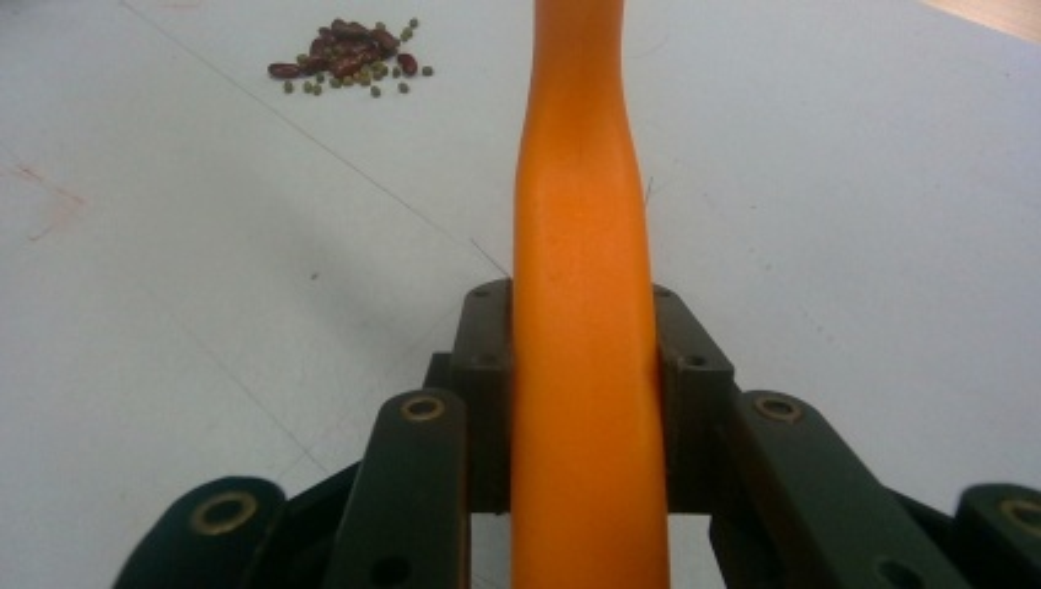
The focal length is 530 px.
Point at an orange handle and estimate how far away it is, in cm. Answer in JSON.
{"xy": [588, 501], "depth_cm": 7.4}
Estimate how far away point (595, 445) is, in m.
0.077
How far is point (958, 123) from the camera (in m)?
0.255
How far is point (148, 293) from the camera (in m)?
0.198
